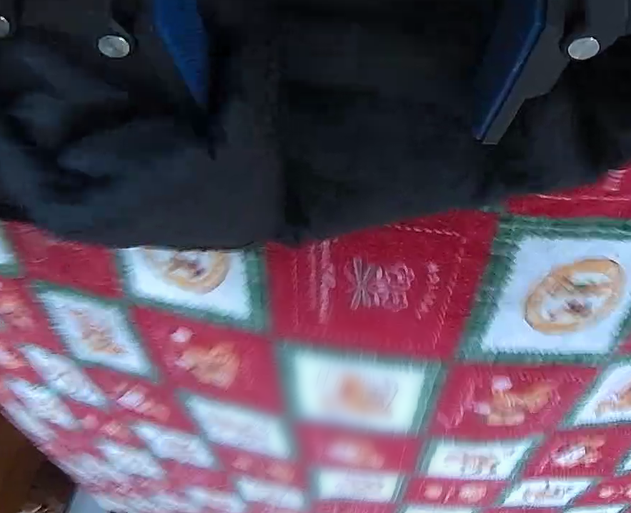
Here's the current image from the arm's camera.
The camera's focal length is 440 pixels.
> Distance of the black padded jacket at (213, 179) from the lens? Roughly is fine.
~13cm.
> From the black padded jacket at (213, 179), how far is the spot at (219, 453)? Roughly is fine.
~34cm.
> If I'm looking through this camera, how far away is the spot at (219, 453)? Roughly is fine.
~38cm.
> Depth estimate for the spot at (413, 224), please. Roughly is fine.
~17cm.
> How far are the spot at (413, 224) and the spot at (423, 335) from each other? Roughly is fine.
~7cm.
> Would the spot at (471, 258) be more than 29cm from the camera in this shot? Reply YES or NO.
NO.
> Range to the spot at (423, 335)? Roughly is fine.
~21cm.
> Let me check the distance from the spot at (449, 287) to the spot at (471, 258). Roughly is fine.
~2cm.
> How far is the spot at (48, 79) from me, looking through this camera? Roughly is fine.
~12cm.
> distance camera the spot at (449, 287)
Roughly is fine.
~18cm.
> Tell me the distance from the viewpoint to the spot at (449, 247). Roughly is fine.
~17cm.
